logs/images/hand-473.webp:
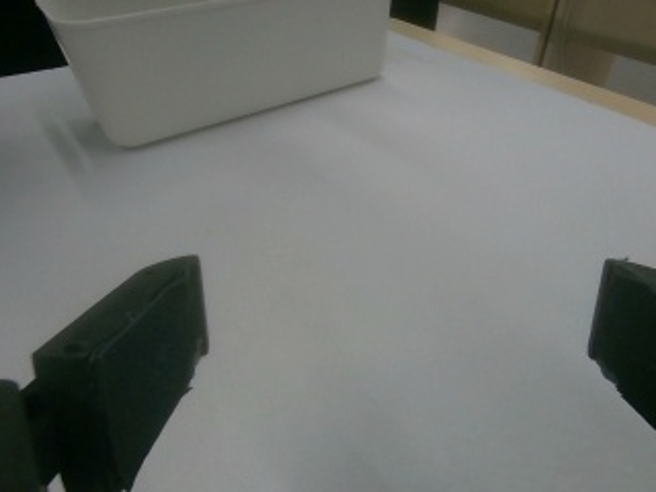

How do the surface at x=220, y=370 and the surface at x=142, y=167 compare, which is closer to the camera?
surface at x=220, y=370
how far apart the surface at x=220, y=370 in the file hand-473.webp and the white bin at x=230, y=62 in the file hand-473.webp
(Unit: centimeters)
24.5
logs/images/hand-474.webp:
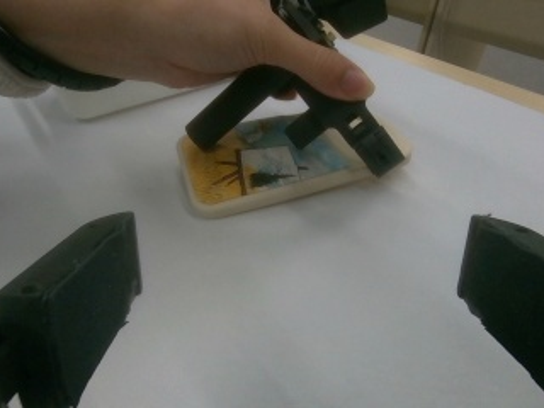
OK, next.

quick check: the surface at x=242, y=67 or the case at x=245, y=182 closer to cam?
surface at x=242, y=67
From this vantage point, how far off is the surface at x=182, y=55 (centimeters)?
19.9
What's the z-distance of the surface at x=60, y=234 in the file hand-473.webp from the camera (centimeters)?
27.9
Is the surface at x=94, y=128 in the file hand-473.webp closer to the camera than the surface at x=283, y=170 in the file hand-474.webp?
Nope
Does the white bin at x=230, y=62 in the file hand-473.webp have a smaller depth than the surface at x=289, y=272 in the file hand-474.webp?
Nope
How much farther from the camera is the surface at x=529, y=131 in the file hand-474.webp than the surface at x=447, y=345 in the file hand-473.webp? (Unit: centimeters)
13.4
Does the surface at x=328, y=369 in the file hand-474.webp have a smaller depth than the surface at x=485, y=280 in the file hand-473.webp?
Yep
